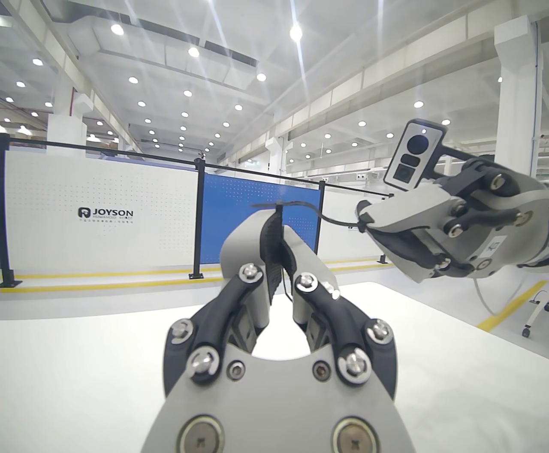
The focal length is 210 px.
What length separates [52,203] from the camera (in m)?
1.479

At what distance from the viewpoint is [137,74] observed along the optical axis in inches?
156.12

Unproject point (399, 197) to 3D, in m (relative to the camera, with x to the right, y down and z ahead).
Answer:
(0.072, -0.017, 0.121)

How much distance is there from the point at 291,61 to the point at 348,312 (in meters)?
5.249

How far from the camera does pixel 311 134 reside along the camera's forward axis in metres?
6.004

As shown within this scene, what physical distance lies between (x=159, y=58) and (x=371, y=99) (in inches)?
176.16

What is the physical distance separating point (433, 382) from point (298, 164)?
6.621 m

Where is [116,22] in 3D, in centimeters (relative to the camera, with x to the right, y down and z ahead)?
(-259.6, -324.5, 290.4)

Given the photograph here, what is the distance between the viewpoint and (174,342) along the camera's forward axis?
2.64 inches

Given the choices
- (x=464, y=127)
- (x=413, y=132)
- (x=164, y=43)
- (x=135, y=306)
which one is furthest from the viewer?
(x=464, y=127)

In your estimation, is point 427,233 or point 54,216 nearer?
point 427,233

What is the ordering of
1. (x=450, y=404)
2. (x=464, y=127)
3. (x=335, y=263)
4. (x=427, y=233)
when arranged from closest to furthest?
(x=427, y=233)
(x=450, y=404)
(x=335, y=263)
(x=464, y=127)

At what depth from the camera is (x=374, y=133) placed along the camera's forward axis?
5346 millimetres

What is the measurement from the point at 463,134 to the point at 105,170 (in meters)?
6.163

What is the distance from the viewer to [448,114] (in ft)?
13.308

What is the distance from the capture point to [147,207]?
174.9 centimetres

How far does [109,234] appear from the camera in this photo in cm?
167.3

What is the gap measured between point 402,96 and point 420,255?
5539 millimetres

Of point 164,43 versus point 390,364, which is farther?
point 164,43

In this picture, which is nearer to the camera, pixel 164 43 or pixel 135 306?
pixel 135 306

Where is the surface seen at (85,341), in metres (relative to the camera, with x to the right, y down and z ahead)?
(-0.315, 0.186, 0.308)

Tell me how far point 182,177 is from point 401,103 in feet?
16.051

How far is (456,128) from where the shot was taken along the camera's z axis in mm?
4195
